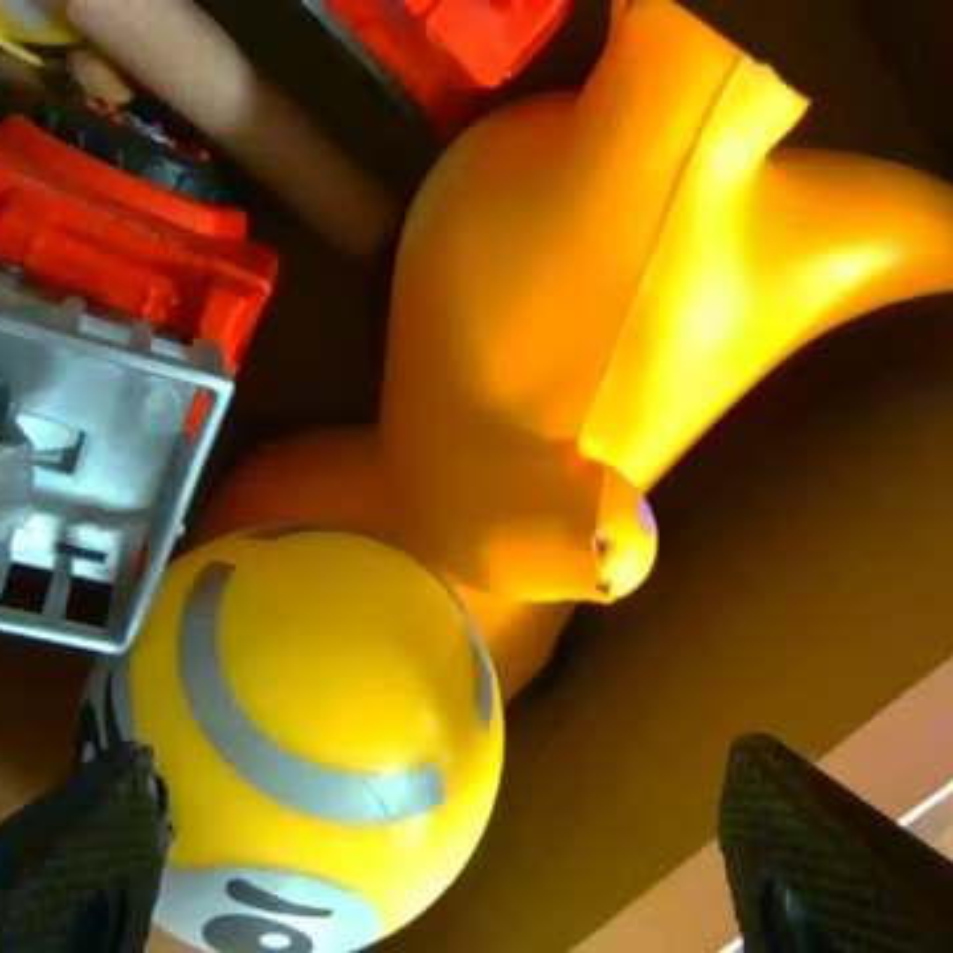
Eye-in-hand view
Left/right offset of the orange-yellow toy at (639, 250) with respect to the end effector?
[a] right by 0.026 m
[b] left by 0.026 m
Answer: a
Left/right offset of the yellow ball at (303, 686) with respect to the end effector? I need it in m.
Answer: left by 0.018 m
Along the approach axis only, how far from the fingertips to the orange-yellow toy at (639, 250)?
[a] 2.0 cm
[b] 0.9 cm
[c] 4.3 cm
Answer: c
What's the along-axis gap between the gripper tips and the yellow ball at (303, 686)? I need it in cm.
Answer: 1.6 cm
